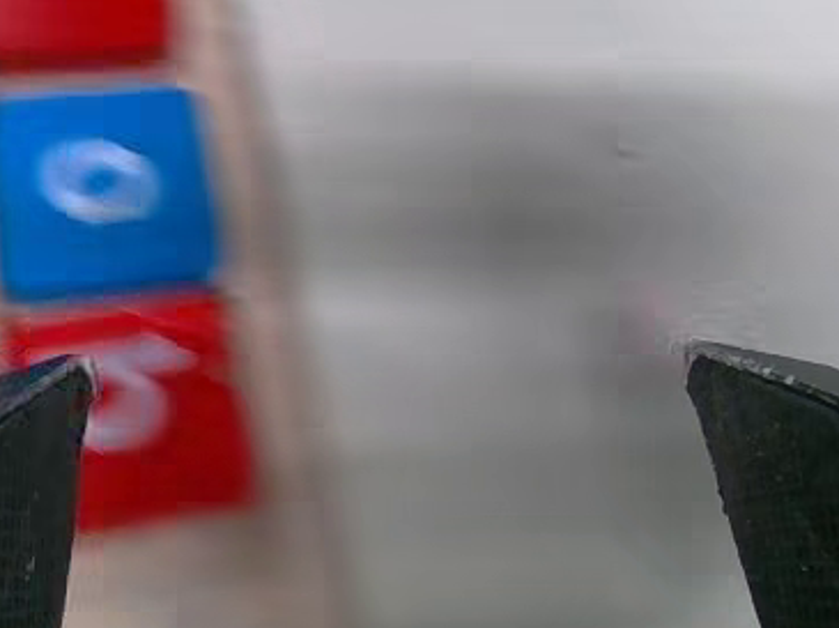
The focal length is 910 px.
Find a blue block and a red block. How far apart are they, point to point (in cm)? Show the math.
Blue block: at (97, 178), depth: about 13.6 cm
Red block: at (168, 454), depth: about 12.6 cm
Gap across the image: about 4.2 cm
Depth gap = 13.6 - 12.6 = 1.0 cm
Total distance = sqrt(gap across the image^2 + depth gap^2) = sqrt(4.2^2 + 1.0^2) = 4.3 cm
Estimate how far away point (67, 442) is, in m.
0.095
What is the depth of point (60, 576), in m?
0.091
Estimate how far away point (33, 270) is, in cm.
13.1
